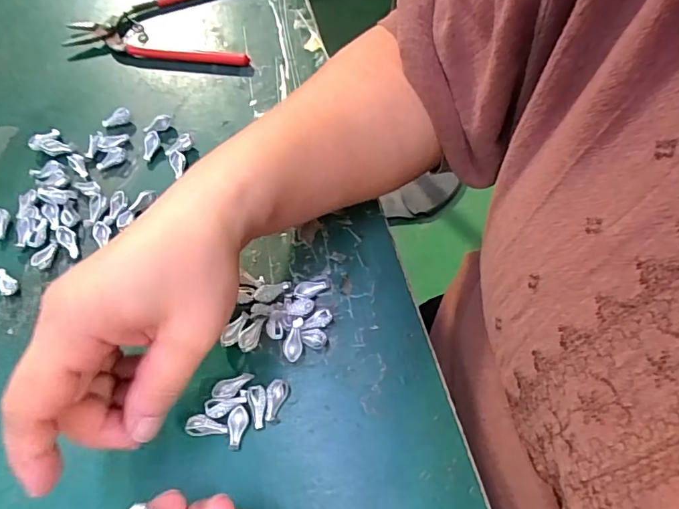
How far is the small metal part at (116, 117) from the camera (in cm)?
34.8
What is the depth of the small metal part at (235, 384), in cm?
25.9
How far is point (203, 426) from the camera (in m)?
0.247
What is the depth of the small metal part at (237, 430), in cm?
25.1
